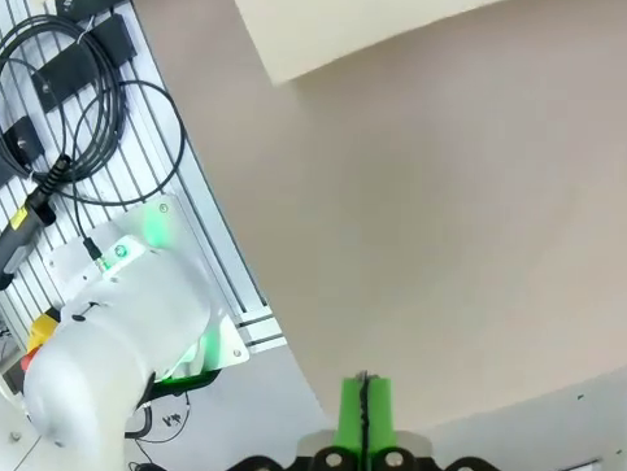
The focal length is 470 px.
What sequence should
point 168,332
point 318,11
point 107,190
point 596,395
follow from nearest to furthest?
point 318,11
point 168,332
point 107,190
point 596,395

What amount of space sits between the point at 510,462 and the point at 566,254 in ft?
5.57

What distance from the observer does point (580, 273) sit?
1.191ft

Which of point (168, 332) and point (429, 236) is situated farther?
point (168, 332)

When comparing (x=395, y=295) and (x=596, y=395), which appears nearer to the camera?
(x=395, y=295)

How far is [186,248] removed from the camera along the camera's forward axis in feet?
1.85

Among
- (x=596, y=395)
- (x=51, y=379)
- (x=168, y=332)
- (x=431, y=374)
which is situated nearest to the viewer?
(x=51, y=379)

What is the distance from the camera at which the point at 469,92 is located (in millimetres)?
334

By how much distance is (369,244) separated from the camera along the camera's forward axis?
0.38m

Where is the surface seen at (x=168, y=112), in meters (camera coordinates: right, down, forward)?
(-0.172, -0.147, 0.525)

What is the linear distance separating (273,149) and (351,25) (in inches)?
6.18

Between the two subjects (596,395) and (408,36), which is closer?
(408,36)

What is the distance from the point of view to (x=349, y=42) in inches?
9.07

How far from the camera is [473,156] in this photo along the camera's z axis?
0.35 m

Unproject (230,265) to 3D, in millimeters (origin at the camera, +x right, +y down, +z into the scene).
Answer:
(-103, 36, 571)

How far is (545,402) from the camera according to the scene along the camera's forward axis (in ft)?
5.07

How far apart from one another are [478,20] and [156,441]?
1.99 metres

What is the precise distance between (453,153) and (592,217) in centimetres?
13.4

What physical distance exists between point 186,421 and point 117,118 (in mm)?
1528

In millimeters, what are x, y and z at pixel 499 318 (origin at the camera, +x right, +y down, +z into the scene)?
(164, 72, 386)

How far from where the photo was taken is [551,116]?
328 mm

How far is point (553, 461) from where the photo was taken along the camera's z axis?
1.63 metres

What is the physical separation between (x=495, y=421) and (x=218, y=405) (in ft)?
3.51
